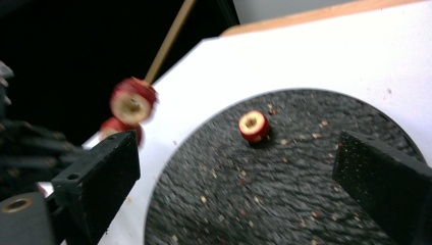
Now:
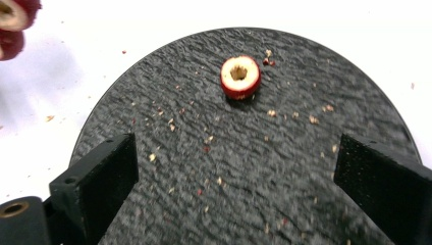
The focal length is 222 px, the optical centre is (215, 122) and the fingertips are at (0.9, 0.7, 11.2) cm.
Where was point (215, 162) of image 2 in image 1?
[250, 189]
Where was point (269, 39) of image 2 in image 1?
[268, 99]
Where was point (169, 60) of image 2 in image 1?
[205, 135]
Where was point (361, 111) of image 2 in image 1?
[348, 117]
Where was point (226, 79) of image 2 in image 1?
[244, 129]
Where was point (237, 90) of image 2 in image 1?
[252, 133]
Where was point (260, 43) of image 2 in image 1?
[263, 103]
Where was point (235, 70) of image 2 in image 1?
[248, 121]
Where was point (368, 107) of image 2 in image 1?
[351, 112]
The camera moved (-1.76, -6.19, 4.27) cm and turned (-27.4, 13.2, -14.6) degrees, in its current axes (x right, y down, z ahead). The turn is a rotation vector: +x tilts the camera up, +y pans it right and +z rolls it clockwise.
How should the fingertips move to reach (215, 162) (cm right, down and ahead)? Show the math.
Same point in image 1: (250, 189)
Lens distortion: small
Corrected for the turn = (250, 189) rotated by (27.4, -13.2, 14.6) degrees = (194, 81)
Parallax in y = 81 − 162 = -81 px
Pixels from centre = 81 − 122 = -41 px
Depth = (focal length × move down − pixels from centre × move ahead) ÷ parallax = (222 × (-6.19) − (-41) × 4.27) ÷ (-81) = (-1374.18 − (-175.07)) ÷ (-81) = -1199.11 ÷ (-81) = 14.8 cm
Right of the camera = (x − centre x) × depth ÷ focal length = (215 − 215) × 14.8 ÷ 222 = 0.0 cm
Down from the camera = (y − centre y) × depth ÷ focal length = (162 − 122) × 14.8 ÷ 222 = 2.7 cm
Offset = (right, down, depth) − fingertips = (0.0, 2.7, 14.8) − (0.9, 0.7, 11.2) = (-0.9, 2.0, 3.6) cm
Between the fingers? no
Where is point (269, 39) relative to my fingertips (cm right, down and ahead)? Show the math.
Same point in image 1: (268, 99)
Lens distortion: small
Corrected for the turn = (268, 99) rotated by (27.4, -13.2, 14.6) degrees = (239, -9)
Parallax in y = -9 − 39 = -48 px
Pixels from centre = -9 − 122 = -131 px
Depth = (focal length × move down − pixels from centre × move ahead) ÷ parallax = (222 × (-6.19) − (-131) × 4.27) ÷ (-48) = (-1374.18 − (-559.37)) ÷ (-48) = -814.81 ÷ (-48) = 17.0 cm
Right of the camera = (x − centre x) × depth ÷ focal length = (269 − 215) × 17.0 ÷ 222 = 4.1 cm
Down from the camera = (y − centre y) × depth ÷ focal length = (39 − 122) × 17.0 ÷ 222 = -6.4 cm
Offset = (right, down, depth) − fingertips = (4.1, -6.4, 17.0) − (0.9, 0.7, 11.2) = (3.2, -7.1, 5.8) cm
Between the fingers? no
